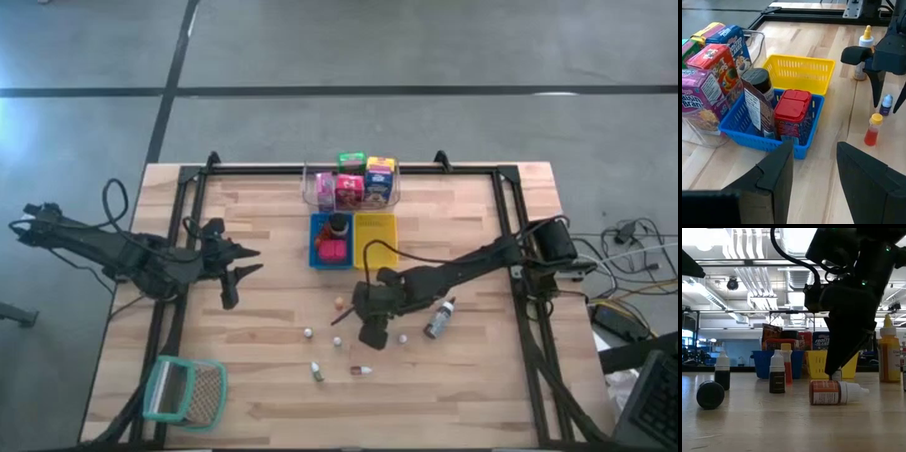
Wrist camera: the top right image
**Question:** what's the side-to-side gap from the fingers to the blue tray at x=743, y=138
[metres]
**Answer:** Left 0.099 meters

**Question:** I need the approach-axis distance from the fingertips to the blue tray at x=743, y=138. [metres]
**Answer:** Around 0.199 meters

